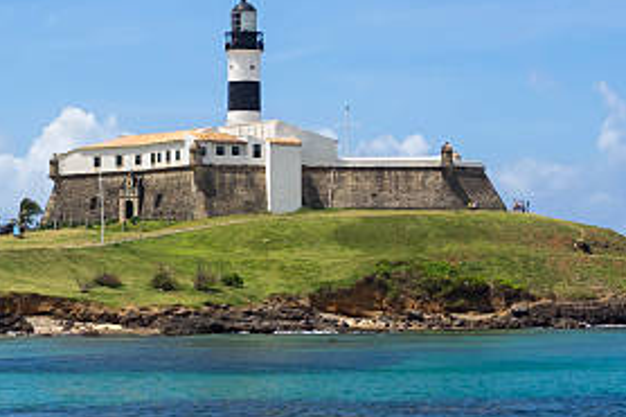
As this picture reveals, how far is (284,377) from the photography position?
61.0m

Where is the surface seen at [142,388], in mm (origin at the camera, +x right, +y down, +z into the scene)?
(-7422, 7875, 55025)

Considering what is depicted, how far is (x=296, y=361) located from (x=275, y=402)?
21.1m

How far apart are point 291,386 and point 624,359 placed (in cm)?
2709

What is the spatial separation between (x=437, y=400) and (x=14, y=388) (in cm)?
1844

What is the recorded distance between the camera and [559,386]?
57.7 meters

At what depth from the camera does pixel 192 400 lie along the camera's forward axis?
5046 cm

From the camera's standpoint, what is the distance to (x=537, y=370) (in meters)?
66.5

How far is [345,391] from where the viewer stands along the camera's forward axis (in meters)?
54.5

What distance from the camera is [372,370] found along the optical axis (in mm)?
65126

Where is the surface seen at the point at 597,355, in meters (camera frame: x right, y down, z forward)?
(17.48, 9.03, 78.89)

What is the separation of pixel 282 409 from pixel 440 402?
6.67 meters

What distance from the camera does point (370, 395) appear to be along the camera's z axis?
172ft

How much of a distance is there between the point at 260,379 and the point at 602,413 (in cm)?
1821

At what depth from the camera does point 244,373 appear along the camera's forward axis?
207 feet

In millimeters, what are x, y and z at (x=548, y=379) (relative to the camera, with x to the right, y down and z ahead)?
(11218, 8195, 61141)

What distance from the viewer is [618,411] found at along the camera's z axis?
47703 millimetres
